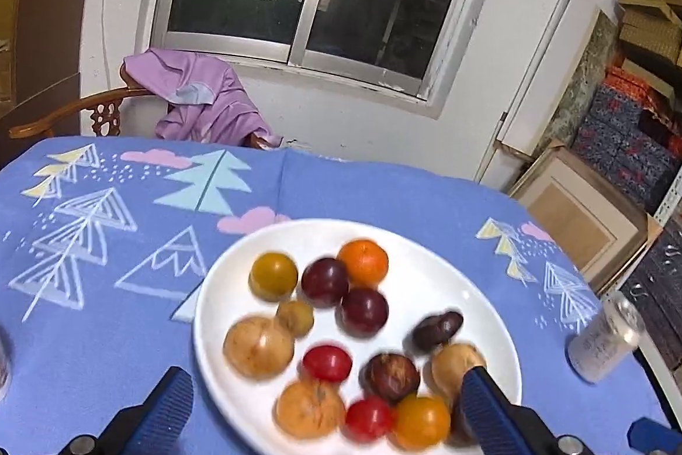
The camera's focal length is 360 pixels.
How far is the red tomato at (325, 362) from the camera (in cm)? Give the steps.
Actual size ≈ 3.3 cm
Opposite edges: (302, 358), (351, 367)
Size in the image = √((351 - 302)² + (367 - 358)²) = 50 px
Distance = focal length × actual size / size in the image = 360 × 3.3 / 50 = 23.8 cm
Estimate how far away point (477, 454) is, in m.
0.20
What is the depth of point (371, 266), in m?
0.31
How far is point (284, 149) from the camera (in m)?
0.51
